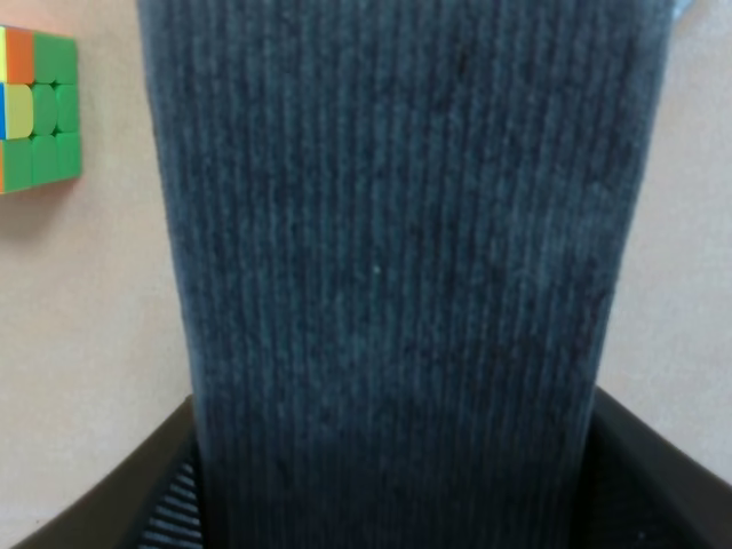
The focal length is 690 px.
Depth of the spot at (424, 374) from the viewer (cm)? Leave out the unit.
9
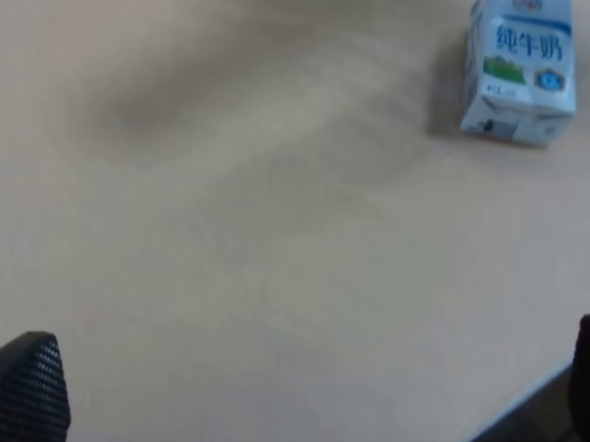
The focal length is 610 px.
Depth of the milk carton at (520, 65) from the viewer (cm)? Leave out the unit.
32
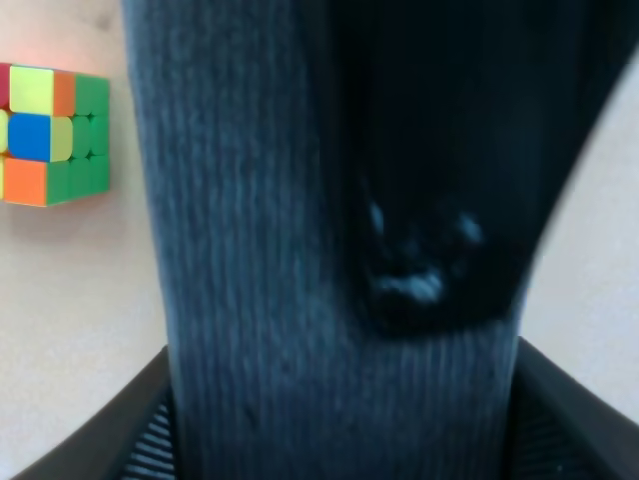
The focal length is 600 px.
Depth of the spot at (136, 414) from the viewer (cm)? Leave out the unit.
9
